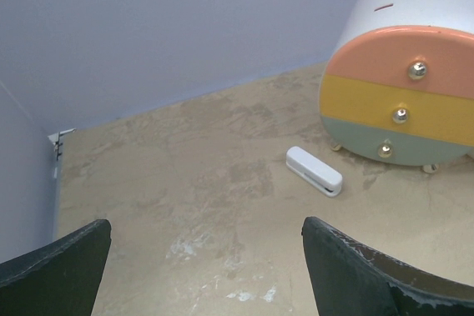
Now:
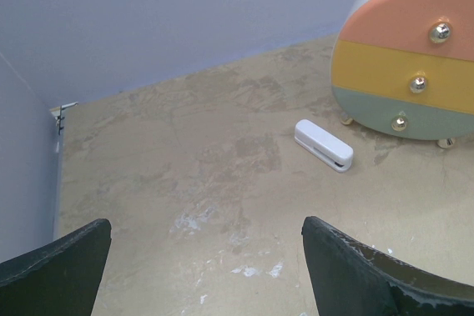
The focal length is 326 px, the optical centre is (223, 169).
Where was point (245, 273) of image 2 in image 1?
[240, 298]
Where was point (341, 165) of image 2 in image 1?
[331, 190]
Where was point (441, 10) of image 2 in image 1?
[417, 50]
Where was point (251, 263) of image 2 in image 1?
[246, 287]
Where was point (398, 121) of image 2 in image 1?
[384, 148]
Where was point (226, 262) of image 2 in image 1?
[221, 287]
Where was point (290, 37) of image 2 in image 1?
[281, 65]
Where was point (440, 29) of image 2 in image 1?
[417, 67]
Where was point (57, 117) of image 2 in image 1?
[55, 143]
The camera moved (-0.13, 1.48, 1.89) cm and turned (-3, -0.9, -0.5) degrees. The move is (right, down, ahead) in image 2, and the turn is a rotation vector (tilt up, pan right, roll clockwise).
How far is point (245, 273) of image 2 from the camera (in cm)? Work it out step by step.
Match in image 1: (240, 298)
Lens distortion: small
Without the rotation = (240, 298) rotated by (3, 0.9, 0.5) degrees = (244, 279)
Shift in y = 279 - 273 = 6 px, too small to triangulate
Depth by eye ≈ 45.4 cm
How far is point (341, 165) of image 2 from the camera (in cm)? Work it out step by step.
Match in image 1: (331, 190)
Lens distortion: small
Without the rotation = (331, 190) rotated by (3, 0.9, 0.5) degrees = (336, 174)
Shift in y = 174 - 165 = 9 px, too small to triangulate
Depth by eye ≈ 50.7 cm
